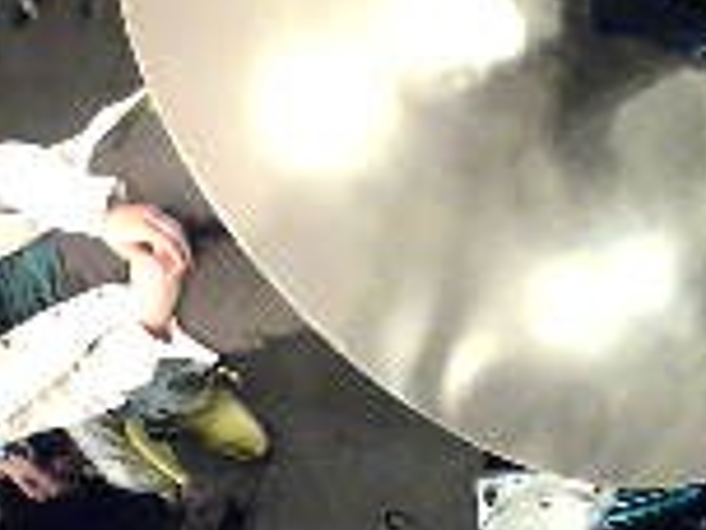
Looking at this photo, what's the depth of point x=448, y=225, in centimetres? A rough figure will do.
17 cm

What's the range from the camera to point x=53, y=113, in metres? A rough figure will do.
1.17 m

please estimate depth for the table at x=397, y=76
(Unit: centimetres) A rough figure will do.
15 cm

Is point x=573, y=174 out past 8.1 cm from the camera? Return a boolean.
True

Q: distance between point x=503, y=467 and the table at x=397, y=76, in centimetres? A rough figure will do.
33 cm

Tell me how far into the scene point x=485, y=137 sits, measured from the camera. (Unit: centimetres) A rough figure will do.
15 cm

